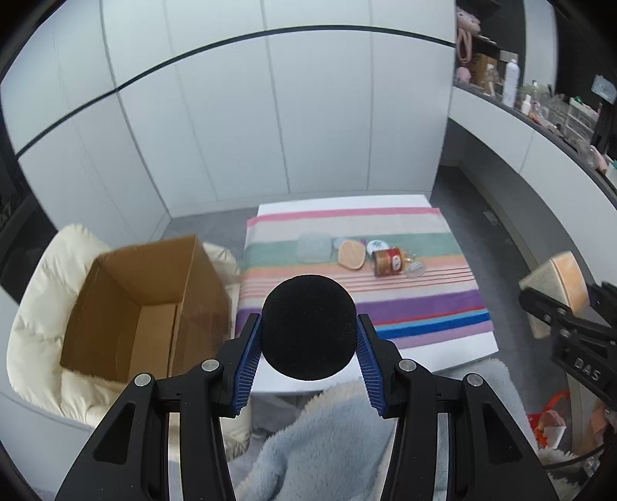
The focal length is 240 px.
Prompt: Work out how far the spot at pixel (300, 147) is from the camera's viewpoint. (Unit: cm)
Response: 115 centimetres

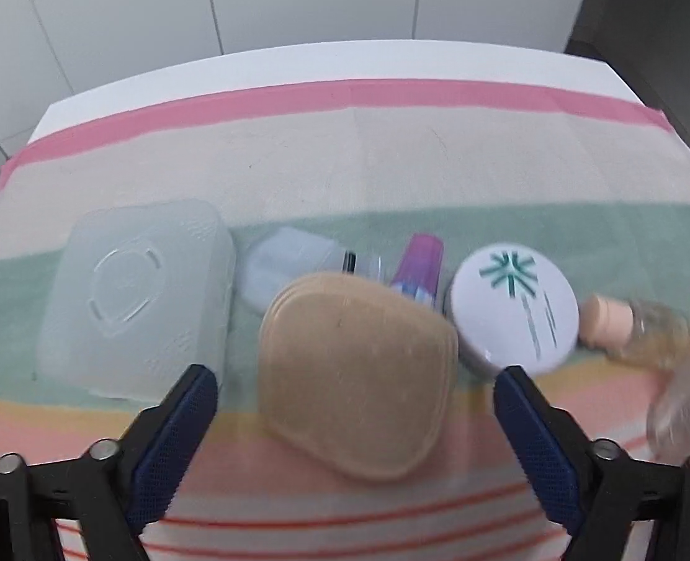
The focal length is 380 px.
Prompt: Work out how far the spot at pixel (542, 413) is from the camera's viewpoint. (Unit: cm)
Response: 8 centimetres

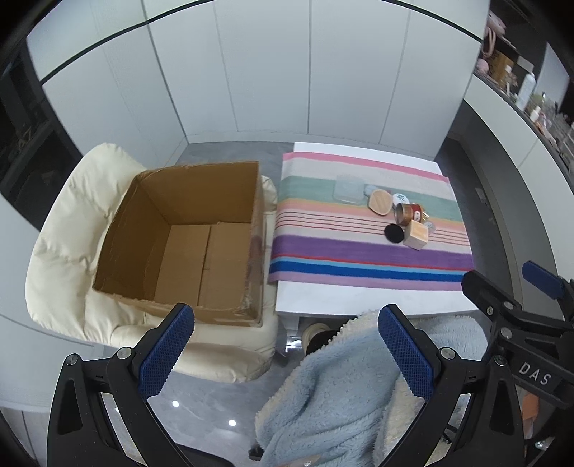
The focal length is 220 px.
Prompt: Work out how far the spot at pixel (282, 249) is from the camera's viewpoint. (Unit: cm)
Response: 51 centimetres

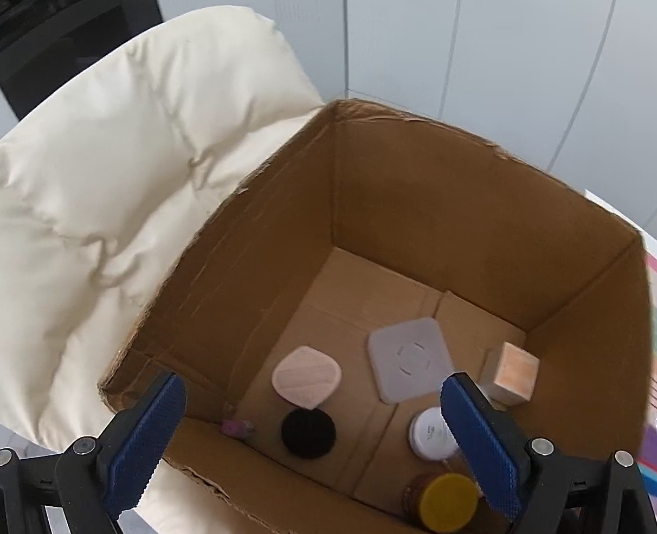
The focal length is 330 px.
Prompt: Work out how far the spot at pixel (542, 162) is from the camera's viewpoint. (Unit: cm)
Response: 101 centimetres

